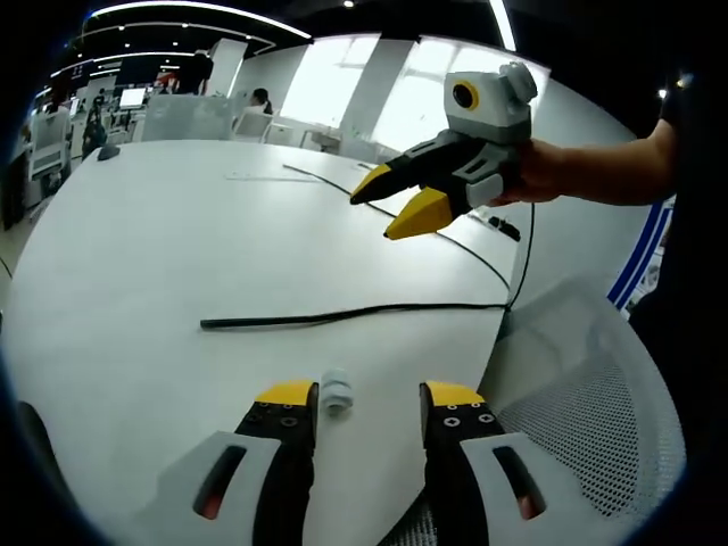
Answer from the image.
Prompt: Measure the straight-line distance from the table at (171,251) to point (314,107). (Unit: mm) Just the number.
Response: 4606

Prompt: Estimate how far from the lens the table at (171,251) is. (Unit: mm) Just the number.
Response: 204

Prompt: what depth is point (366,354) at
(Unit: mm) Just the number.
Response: 212

